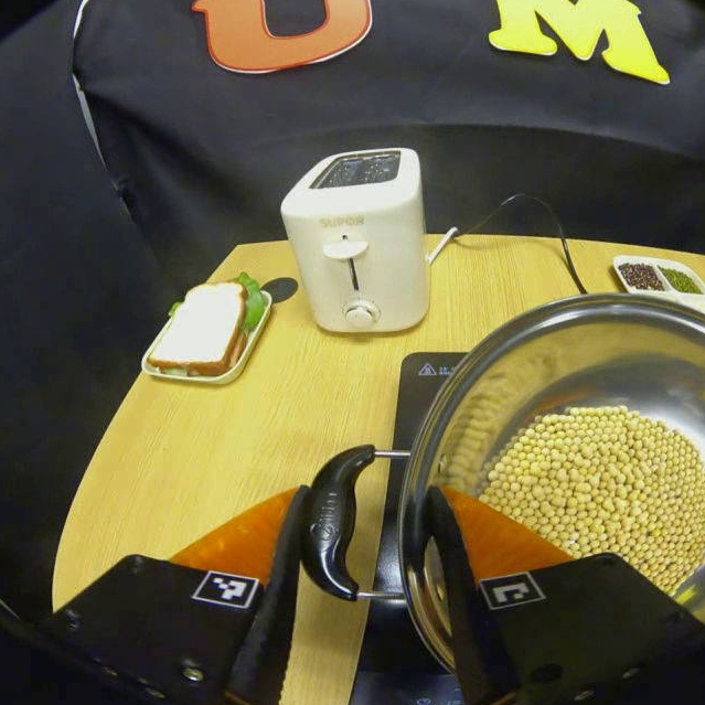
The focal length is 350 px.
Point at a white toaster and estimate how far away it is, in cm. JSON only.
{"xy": [352, 207], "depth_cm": 25.0}
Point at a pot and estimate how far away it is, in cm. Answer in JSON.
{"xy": [591, 351], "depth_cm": 19.3}
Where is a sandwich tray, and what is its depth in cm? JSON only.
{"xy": [224, 378], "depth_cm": 30.0}
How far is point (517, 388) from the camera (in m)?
0.192
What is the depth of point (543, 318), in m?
0.178
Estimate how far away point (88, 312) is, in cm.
46.7
